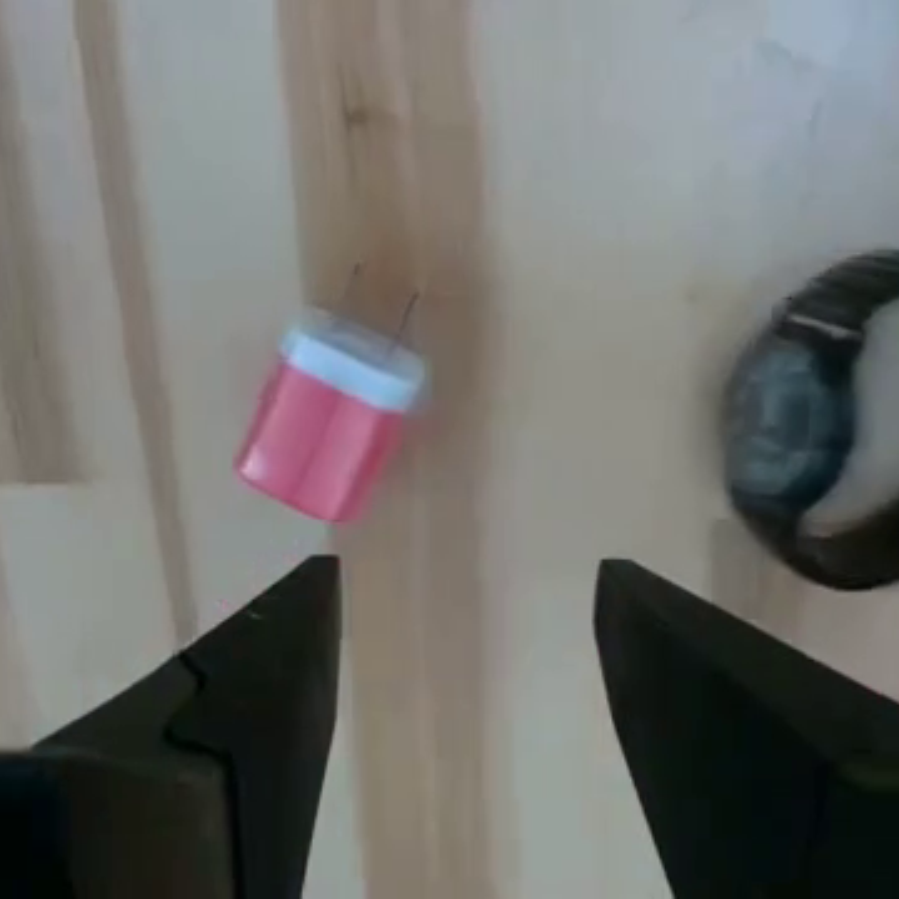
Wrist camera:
Question: In standard image pixel coordinates, would the check x(the black wristwatch) > x(the pink capped tube) pass?
Answer: Yes.

Question: If x were measured rightward from the left edge, which of the black wristwatch and the image centre would have the higher x, the object or the centre?
Answer: The object.

